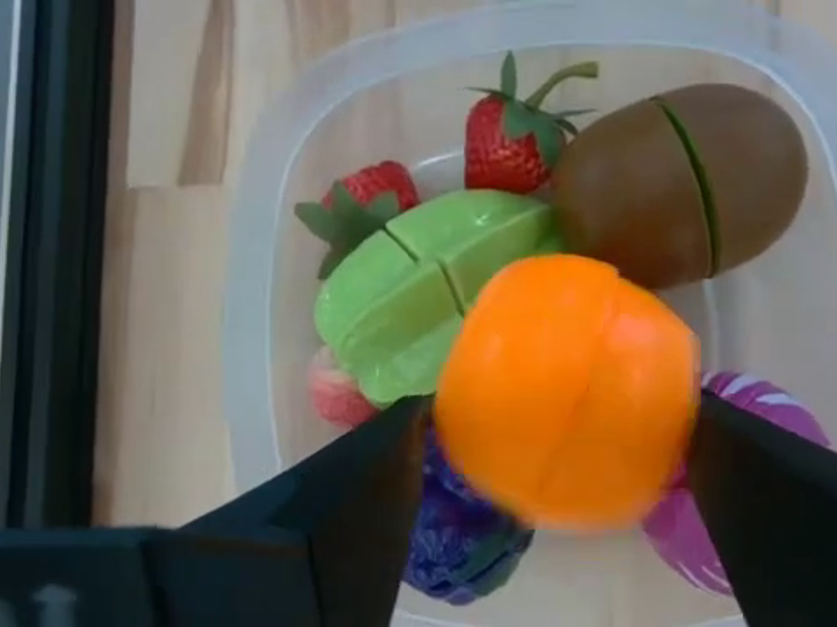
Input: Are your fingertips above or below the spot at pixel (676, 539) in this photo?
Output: In the photo, the fingertips are above the spot at pixel (676, 539).
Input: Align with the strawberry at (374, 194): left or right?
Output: I'd say left.
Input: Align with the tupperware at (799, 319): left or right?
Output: I'd say right.
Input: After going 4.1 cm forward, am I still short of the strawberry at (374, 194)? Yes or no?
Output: yes
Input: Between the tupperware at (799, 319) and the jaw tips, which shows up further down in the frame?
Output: The jaw tips are further down in the frame.
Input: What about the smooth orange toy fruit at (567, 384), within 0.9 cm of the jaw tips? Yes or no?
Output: no
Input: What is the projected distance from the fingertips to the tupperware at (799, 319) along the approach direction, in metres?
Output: Looks like 0.071 m.
